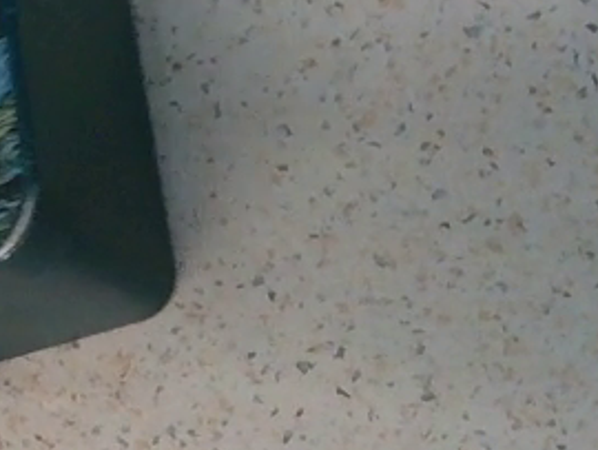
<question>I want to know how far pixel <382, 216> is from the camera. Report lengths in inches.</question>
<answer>9.0 in</answer>
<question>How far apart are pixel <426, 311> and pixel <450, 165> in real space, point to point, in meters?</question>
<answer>0.037 m</answer>
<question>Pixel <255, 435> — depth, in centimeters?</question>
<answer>22.1 cm</answer>
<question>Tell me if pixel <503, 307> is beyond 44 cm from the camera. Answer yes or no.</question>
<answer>no</answer>
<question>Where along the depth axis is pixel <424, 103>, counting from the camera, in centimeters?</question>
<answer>23.4 cm</answer>
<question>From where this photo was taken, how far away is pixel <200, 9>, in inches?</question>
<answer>10.3 in</answer>
